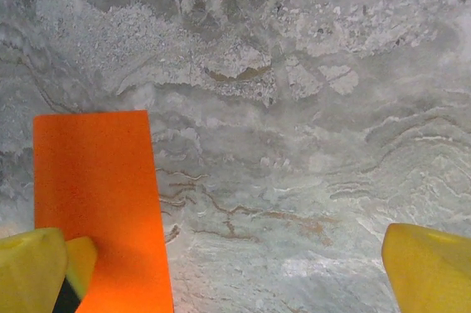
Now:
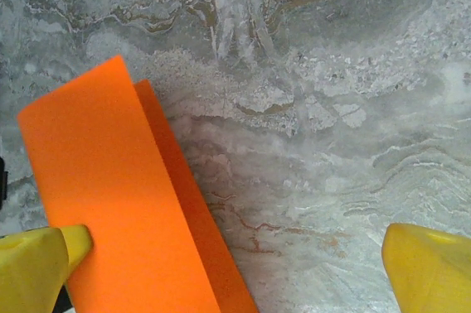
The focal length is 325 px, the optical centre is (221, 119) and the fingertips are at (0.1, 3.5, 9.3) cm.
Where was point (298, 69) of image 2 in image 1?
[276, 23]
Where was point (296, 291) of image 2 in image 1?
[275, 280]
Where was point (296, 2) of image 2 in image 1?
out of view
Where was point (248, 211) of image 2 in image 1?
[221, 192]
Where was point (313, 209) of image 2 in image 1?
[294, 190]
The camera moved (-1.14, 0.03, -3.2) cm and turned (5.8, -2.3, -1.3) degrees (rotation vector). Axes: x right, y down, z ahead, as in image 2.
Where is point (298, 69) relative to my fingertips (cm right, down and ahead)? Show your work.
Same point in image 1: (276, 23)
Lens distortion: small
Without the rotation = (276, 23) rotated by (-5.8, 2.3, 1.3) degrees = (290, 59)
Parallax in y = 59 - 69 = -10 px
Pixels from centre = 59 - 119 = -60 px
Depth = (focal length * move down - pixels from centre * move ahead) / parallax = (325 * 0.03 - (-60) * (-3.2)) / (-10) = (9.75 - 192) / (-10) = -182.25 / (-10) = 18.2 cm
Right of the camera = (x - centre x) * depth / focal length = (298 - 221) * 18.2 / 325 = 4.3 cm
Down from the camera = (y - centre y) * depth / focal length = (69 - 119) * 18.2 / 325 = -2.8 cm
Offset = (right, down, depth) - fingertips = (4.3, -2.8, 18.2) - (0.1, 3.5, 9.3) = (4.2, -6.3, 8.9) cm
Between the fingers? no
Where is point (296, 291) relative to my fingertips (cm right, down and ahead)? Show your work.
Same point in image 1: (275, 280)
Lens distortion: small
Without the rotation = (275, 280) rotated by (-5.8, 2.3, 1.3) degrees = (288, 326)
Parallax in y = 326 - 291 = 35 px
Pixels from centre = 326 - 119 = 207 px
Depth = (focal length * move down - pixels from centre * move ahead) / parallax = (325 * 0.03 - 207 * (-3.2)) / 35 = (9.75 - (-662.4)) / 35 = 672.15 / 35 = 19.2 cm
Right of the camera ≈ 4.5 cm
Down from the camera ≈ 10.3 cm
Offset = (right, down, depth) - fingertips = (4.5, 10.3, 19.2) - (0.1, 3.5, 9.3) = (4.4, 6.8, 9.9) cm
Between the fingers? no
